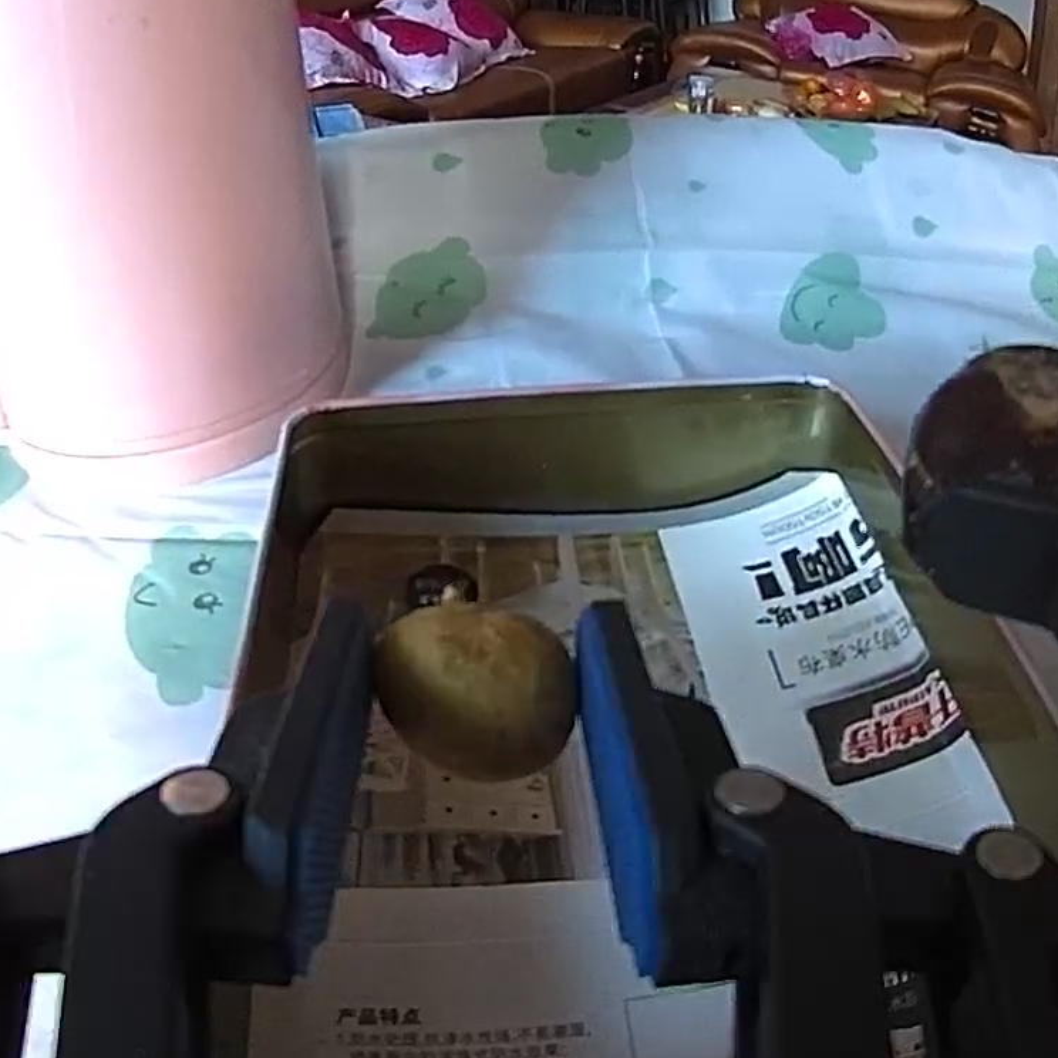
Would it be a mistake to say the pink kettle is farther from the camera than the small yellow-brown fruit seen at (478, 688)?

No.

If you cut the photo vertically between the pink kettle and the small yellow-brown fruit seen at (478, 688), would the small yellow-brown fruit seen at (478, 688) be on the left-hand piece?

No.

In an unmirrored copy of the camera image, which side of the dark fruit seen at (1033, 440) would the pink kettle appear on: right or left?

Left.

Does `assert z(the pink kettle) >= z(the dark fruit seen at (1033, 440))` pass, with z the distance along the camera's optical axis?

Yes.

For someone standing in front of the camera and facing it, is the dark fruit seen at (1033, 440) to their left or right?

Left.

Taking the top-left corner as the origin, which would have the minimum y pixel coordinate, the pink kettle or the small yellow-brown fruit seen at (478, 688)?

The pink kettle.

